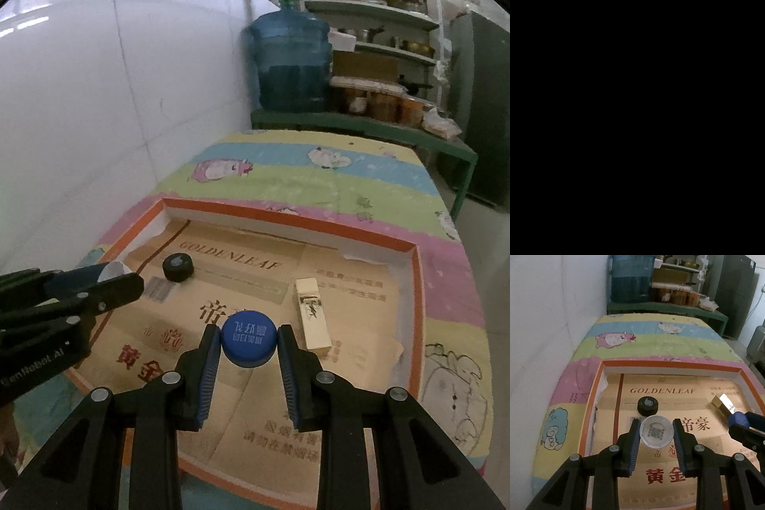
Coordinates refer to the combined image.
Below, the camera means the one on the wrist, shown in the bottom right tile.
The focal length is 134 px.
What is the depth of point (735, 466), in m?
0.056
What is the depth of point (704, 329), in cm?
49.5
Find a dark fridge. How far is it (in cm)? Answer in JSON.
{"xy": [730, 286], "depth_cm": 123.7}
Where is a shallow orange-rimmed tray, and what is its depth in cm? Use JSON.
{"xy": [670, 364], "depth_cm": 24.4}
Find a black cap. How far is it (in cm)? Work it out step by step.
Pixel: (647, 406)
Endpoints: (636, 406), (658, 406)
Apparent size = 658 − 636 = 22 px
Actual size ≈ 2.9 cm
Distance from the camera = focal length × actual size / apparent size = 134 × 2.9 / 22 = 17.7 cm
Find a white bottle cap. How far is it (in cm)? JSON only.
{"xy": [656, 431], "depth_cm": 12.1}
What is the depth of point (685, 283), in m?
0.715
